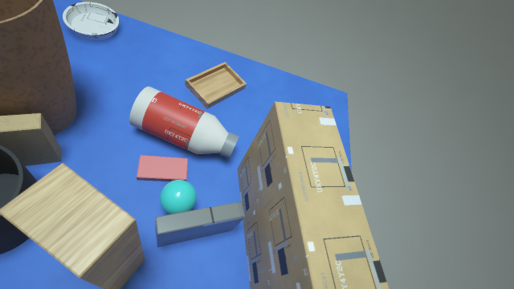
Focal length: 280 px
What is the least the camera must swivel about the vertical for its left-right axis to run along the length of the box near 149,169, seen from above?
4 deg
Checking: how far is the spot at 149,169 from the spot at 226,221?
11.3cm
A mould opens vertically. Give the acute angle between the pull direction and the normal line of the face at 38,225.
0 deg
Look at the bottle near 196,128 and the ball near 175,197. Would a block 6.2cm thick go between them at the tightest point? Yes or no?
no
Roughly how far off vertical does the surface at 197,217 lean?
90 deg
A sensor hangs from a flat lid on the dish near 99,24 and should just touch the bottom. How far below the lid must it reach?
1.2cm
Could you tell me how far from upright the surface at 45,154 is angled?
0 deg
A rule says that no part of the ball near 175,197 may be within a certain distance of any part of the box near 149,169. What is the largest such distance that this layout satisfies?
0.9cm
